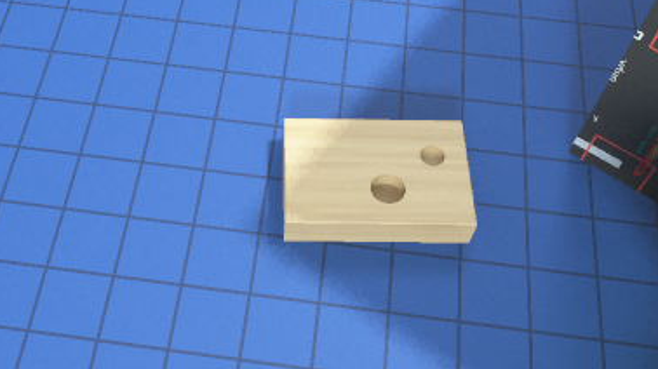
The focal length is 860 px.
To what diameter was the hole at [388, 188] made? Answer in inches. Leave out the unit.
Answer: 0.5
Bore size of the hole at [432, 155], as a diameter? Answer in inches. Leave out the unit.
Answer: 0.3
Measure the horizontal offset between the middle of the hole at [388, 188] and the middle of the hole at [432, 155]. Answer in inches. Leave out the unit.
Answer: 0.8
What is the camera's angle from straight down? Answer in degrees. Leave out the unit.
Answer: 32
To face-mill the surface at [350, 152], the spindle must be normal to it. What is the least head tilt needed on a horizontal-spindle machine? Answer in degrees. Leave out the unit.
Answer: 90
